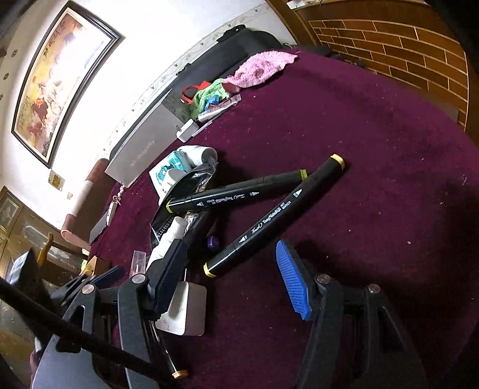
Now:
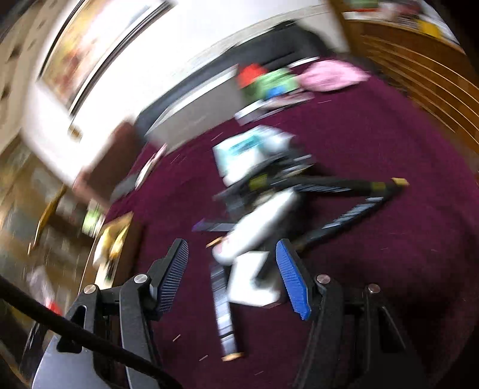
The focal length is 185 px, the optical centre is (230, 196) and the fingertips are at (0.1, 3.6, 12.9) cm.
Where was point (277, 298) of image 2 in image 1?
[198, 325]
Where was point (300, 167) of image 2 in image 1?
[208, 177]
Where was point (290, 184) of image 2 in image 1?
[206, 197]
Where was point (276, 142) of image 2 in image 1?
[196, 155]
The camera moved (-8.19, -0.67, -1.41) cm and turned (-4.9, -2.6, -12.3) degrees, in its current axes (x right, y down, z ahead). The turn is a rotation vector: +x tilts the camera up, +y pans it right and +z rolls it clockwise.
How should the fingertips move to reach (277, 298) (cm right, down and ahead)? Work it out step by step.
Same point in image 1: (198, 325)
Lens distortion: too large to triangulate
Depth ≈ 14.1 cm
Right of the camera ≈ 4.2 cm
Down from the camera ≈ 8.9 cm
From the fingertips = (right, down, depth) - fingertips = (4.2, 8.9, 14.1) - (0.1, 3.6, 12.9) = (4.1, 5.3, 1.2) cm
Between the fingers? no
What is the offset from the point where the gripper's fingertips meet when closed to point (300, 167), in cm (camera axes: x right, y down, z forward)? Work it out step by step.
Same point in image 1: (208, 177)
Lens distortion: small
Without the rotation = (208, 177) rotated by (4.9, 2.6, 12.3) degrees = (222, 158)
Shift in x = 222 - 300 = -78 px
Pixels from centre = 222 - 230 = -8 px
Depth = (focal length · move right - pixels from centre · move ahead) / shift = (185 · (-8.19) - (-8) · (-1.41)) / (-78) = (-1515.15 - 11.28) / (-78) = -1526.43 / (-78) = 19.6 cm
Right of the camera ≈ 7.9 cm
Down from the camera ≈ -3.3 cm
From the fingertips = (right, down, depth) - fingertips = (7.9, -3.3, 19.6) - (0.1, 3.6, 12.9) = (7.8, -6.9, 6.7) cm
Between the fingers? no
